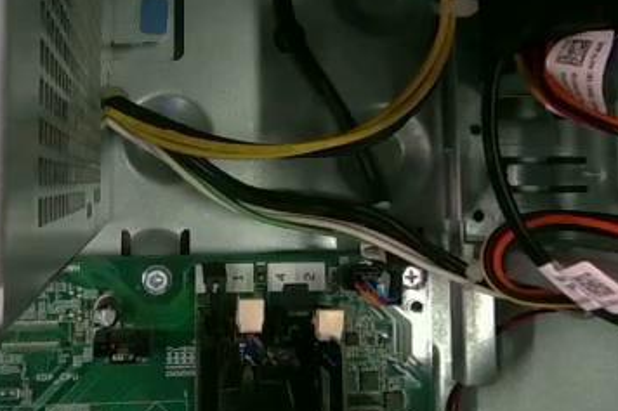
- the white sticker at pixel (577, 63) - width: 0.012 metres
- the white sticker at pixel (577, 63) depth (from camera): 0.146 metres
